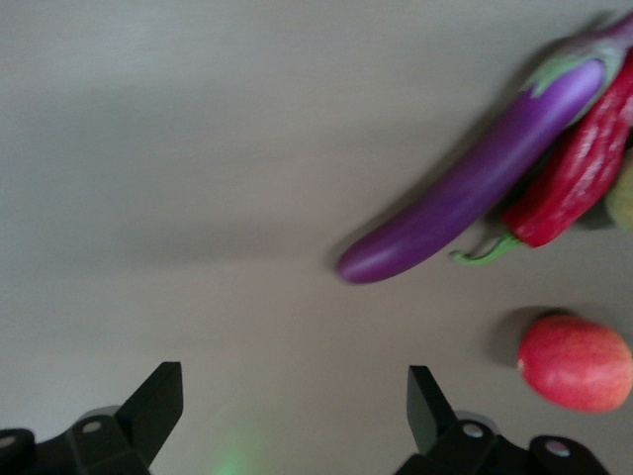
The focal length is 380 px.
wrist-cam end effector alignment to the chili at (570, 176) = 0.172 meters right; 0.097 meters up
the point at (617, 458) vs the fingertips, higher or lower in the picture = lower
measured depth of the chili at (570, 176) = 0.245 meters
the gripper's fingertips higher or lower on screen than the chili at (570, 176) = lower
